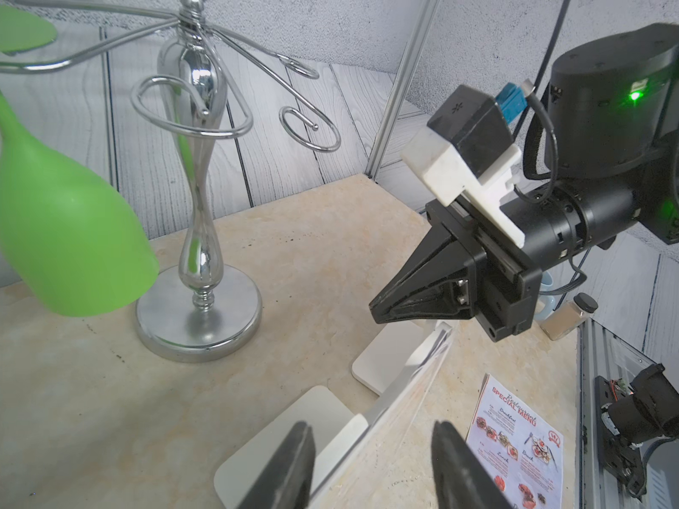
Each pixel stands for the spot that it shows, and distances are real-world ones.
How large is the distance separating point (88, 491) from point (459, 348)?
1.588 ft

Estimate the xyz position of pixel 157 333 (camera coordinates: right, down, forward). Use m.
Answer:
(-0.208, 0.087, 0.345)

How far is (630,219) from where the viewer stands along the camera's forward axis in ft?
0.578

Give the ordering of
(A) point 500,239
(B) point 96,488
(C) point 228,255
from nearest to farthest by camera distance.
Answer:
(A) point 500,239, (B) point 96,488, (C) point 228,255

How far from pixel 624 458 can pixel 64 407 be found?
0.744 metres

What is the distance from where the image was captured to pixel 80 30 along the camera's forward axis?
316 mm

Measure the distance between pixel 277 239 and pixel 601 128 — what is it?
47.8cm

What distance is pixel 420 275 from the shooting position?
0.181m

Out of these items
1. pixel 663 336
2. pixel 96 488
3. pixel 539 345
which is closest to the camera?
pixel 96 488

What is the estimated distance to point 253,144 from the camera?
54.5cm

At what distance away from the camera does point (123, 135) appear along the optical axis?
38.5 centimetres

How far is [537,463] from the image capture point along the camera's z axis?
1.200 ft

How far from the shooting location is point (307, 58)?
1.750 feet

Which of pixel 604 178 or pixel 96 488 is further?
pixel 96 488

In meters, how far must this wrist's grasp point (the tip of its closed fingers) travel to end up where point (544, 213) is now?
0.172

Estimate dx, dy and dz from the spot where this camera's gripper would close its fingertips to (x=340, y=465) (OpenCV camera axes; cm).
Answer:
(-0.8, 3.9, 3.9)

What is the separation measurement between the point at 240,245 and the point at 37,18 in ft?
1.157

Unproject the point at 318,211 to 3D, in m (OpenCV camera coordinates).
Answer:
(-0.043, -0.087, 0.654)

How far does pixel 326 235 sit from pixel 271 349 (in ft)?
0.886

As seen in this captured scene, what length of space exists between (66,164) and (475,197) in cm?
25.6

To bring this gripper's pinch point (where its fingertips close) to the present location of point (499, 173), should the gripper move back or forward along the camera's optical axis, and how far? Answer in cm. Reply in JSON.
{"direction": "forward", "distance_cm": 4.0}

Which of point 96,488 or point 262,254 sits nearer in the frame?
point 96,488

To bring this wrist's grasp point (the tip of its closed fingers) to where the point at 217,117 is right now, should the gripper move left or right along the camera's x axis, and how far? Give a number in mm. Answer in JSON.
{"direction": "left", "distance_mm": 106}

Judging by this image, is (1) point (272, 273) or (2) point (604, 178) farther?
(1) point (272, 273)

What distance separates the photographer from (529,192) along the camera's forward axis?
0.193 metres

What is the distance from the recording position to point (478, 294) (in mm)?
183

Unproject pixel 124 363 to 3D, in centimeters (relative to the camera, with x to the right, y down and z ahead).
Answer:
(-23.7, 11.5, 33.3)
